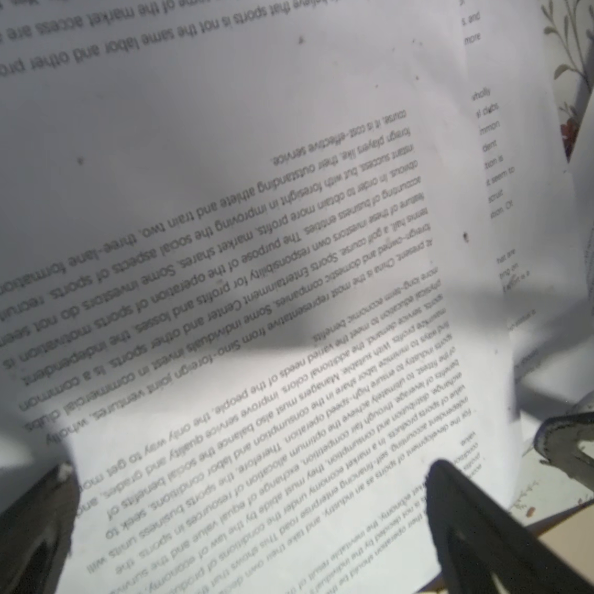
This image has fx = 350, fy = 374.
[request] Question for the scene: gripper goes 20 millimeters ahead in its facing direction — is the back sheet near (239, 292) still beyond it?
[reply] Yes
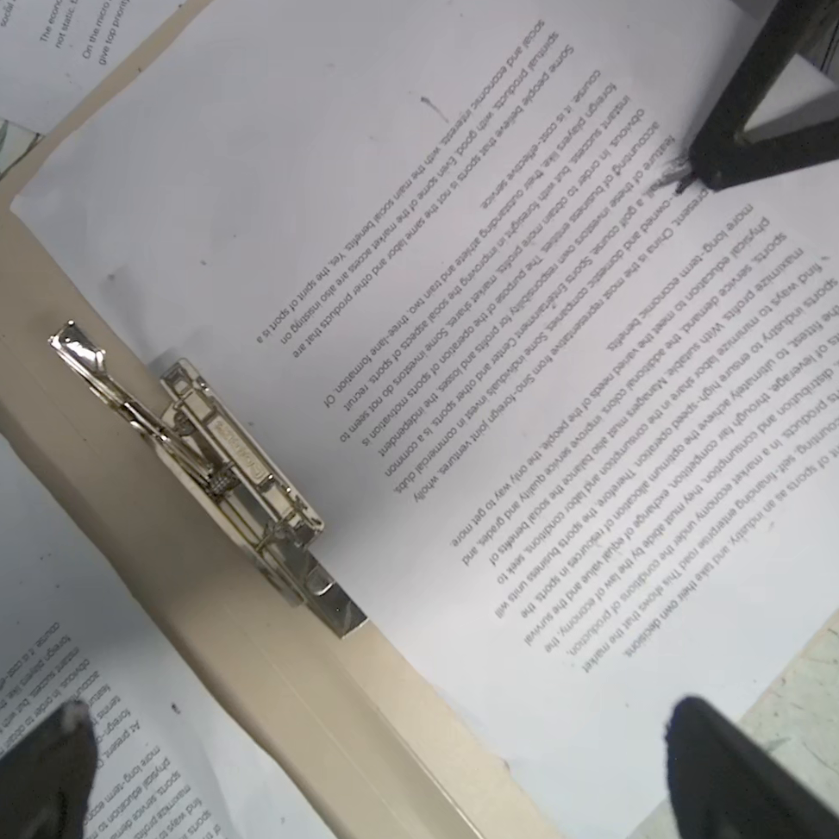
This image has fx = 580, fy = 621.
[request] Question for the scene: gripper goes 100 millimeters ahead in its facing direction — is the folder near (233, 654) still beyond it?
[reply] No
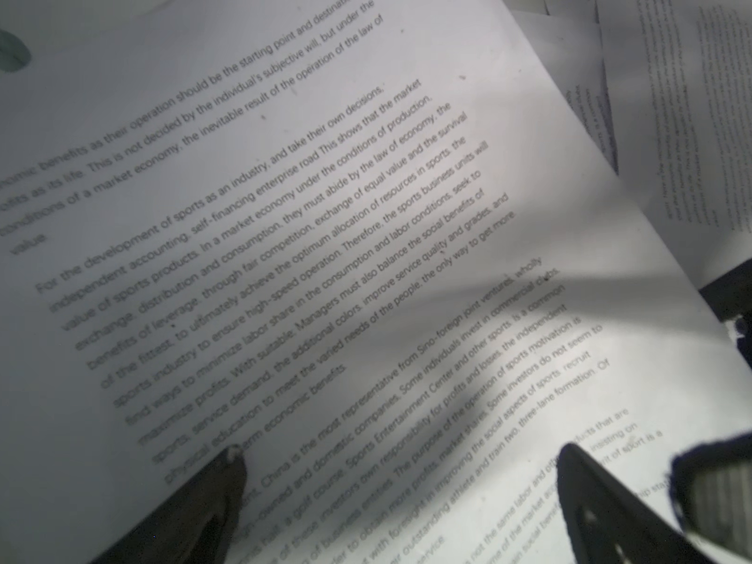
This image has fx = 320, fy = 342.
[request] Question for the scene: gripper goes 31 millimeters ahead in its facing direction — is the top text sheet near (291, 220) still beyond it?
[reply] Yes
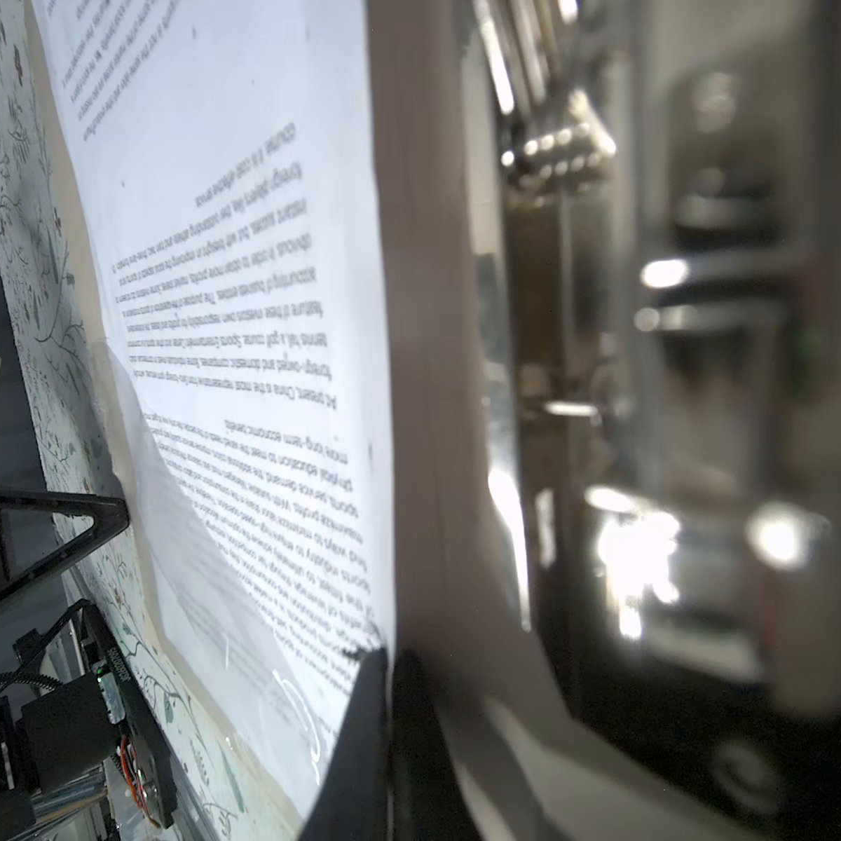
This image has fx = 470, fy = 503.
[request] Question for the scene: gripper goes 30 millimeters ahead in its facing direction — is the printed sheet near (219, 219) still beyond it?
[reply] Yes
